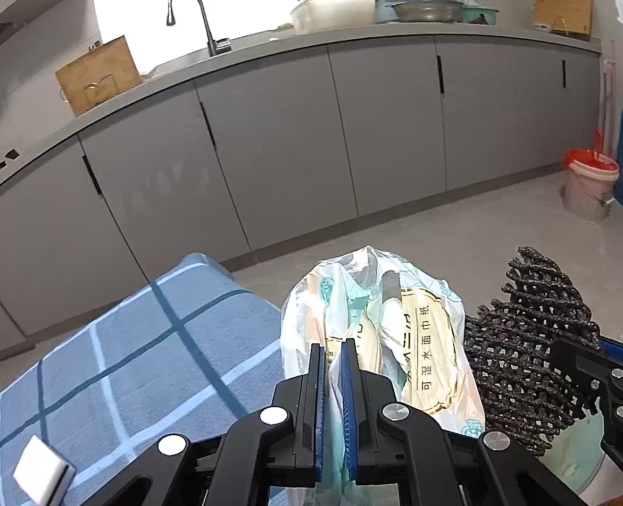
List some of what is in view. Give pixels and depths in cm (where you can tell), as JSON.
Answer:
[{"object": "blue checked cloth", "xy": [130, 378], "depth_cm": 27.6}, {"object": "small white sponge block", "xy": [42, 473]}, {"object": "bucket", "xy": [590, 186], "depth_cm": 94.1}]

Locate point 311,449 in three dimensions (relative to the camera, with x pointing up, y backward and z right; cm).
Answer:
(-4.7, -6.9, 0.0)

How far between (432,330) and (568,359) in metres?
0.089

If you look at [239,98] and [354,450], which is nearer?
[354,450]

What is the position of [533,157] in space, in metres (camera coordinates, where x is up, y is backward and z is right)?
(0.482, -1.283, 1.064)

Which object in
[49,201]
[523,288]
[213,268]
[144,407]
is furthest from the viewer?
[49,201]

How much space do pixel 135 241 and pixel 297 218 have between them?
598mm

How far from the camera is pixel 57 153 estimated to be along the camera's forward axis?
813 mm

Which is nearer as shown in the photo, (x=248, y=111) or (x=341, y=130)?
(x=248, y=111)

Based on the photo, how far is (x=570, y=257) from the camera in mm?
905

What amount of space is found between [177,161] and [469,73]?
43.05 inches

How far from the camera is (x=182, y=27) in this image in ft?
3.806

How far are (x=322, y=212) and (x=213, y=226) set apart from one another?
15.51 inches

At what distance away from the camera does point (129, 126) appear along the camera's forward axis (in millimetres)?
859

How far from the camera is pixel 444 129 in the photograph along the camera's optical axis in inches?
44.20

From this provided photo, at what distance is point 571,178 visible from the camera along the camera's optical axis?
1023 millimetres

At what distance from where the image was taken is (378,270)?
0.147 metres

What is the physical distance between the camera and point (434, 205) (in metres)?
1.305
